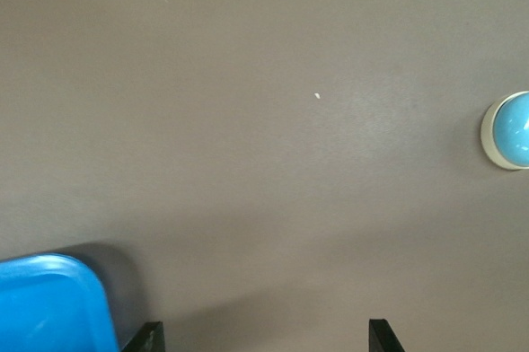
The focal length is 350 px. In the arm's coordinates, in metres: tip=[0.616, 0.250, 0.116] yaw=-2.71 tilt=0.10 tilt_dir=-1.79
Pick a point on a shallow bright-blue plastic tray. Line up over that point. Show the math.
Shallow bright-blue plastic tray: pixel (45, 316)
Spot straight below the gripper: (265, 267)
Gap right in the image ~ -0.171 m
Gap up in the image ~ -0.031 m
Image right, in the arm's axes = (cos(yaw), sin(yaw)) = (cos(-2.71), sin(-2.71)) = (-0.908, -0.418)
Image up, in the arm's axes = (-sin(yaw), cos(yaw)) = (0.418, -0.908)
Move = gap right * image right + gap up * image up = -0.171 * (-0.908, -0.418) + (-0.031) * (0.418, -0.908) = (0.142, 0.100) m
Target = tip + move = (0.616, 0.250) + (0.142, 0.100) = (0.758, 0.350) m
Distance to move = sqrt(0.142**2 + 0.100**2) = 0.174 m
Already lined up (within 0.02 m)? 0.174 >= 0.02, so no
